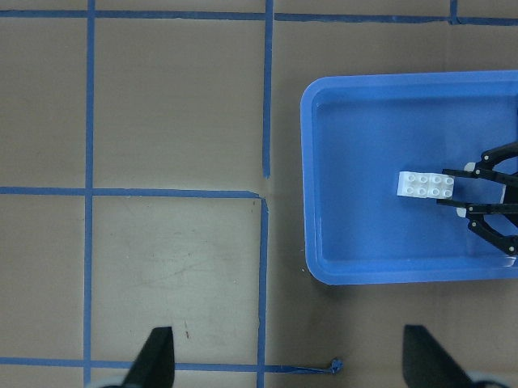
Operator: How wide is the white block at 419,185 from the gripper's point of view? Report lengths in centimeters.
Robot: Somewhere near 3.1 cm.
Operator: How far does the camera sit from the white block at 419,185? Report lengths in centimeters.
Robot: Depth: 48.5 cm.
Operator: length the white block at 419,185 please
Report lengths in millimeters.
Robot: Probably 68 mm.
